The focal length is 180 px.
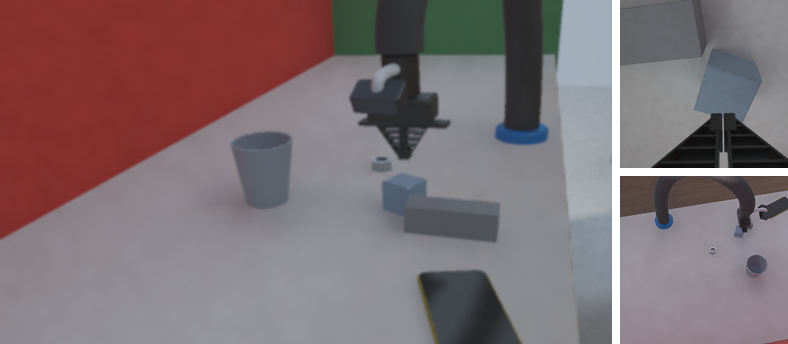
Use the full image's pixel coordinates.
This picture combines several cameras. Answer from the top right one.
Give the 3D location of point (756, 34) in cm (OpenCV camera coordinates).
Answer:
(4.6, -4.3, 15.7)

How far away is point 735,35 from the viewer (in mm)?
160

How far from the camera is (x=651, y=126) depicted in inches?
8.68

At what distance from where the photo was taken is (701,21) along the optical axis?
0.147m

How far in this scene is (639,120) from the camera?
21.8 centimetres

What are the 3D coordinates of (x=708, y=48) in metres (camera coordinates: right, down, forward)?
(0.004, -0.032, 0.168)

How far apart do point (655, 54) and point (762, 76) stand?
100 mm

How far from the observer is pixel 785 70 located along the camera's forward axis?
168 millimetres

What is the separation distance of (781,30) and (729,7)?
0.048 meters

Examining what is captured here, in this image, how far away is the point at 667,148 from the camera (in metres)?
0.235

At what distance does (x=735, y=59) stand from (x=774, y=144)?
122mm

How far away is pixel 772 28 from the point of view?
15.2cm

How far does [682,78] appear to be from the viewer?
7.30 inches

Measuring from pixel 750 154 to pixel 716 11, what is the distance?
0.117m
